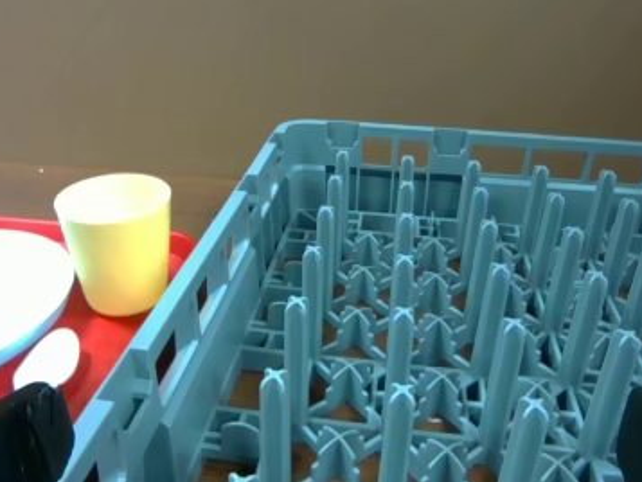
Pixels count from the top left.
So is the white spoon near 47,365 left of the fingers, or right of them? Left
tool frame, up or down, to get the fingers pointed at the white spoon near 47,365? Down
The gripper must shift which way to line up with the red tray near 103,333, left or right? Left
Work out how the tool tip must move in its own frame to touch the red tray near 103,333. Left by 160 mm / down by 172 mm / forward by 245 mm
